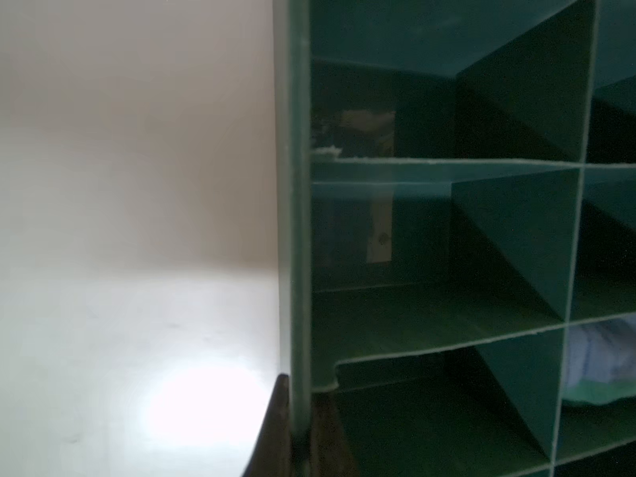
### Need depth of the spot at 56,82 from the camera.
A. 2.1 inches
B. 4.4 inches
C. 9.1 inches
B

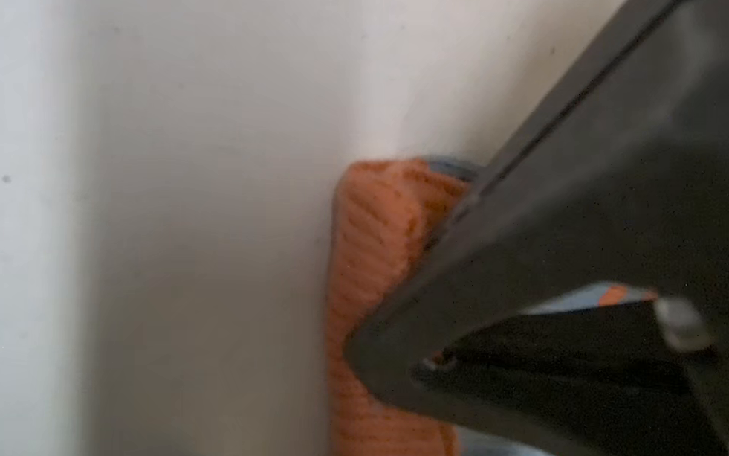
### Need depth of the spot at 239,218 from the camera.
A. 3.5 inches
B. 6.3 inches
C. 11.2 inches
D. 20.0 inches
A

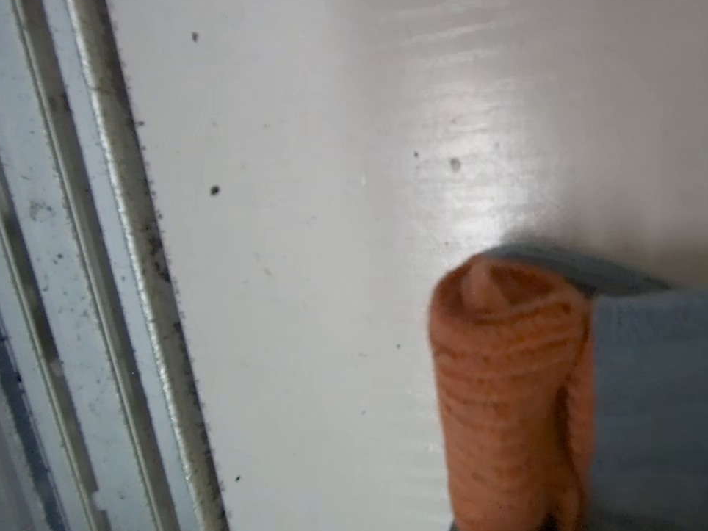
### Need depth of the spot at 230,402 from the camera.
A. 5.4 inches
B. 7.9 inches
A

